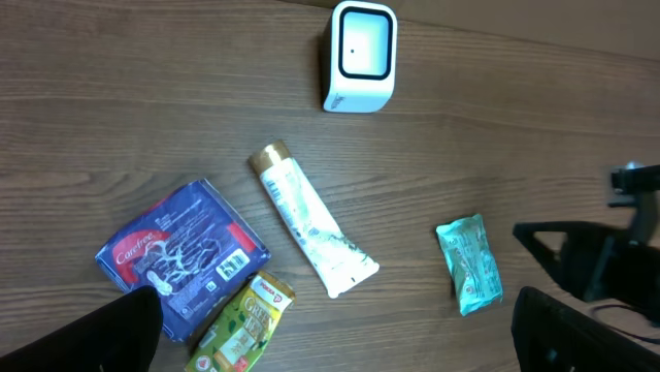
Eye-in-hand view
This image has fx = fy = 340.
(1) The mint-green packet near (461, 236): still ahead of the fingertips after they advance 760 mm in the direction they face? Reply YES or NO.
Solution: NO
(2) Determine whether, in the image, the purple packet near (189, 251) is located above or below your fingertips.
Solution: above
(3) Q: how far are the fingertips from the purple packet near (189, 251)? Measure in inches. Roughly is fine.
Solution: about 12 in
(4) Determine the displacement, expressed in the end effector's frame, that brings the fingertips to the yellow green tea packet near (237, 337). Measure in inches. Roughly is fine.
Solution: left: 4 in; down: 9 in; forward: 7 in
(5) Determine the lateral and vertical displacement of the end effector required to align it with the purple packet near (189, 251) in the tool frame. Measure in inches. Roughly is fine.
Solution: left: 6 in; down: 6 in
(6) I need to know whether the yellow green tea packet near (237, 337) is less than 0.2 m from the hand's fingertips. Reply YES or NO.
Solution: NO
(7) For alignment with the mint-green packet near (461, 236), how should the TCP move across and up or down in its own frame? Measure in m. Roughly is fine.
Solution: right: 0.19 m; down: 0.21 m
